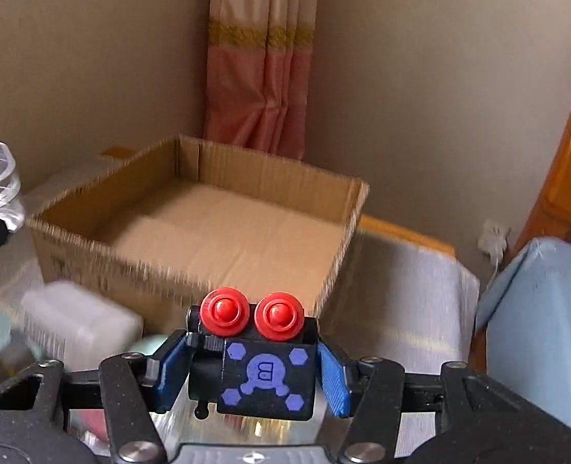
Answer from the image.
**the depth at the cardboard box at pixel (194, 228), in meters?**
0.408 meters

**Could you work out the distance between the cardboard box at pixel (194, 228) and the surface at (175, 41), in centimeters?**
53.5 centimeters

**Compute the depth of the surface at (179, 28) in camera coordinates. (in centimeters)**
72.2 centimeters

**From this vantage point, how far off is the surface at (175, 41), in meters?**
0.728 meters

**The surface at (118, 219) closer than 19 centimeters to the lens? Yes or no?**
no

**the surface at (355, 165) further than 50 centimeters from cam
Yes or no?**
yes

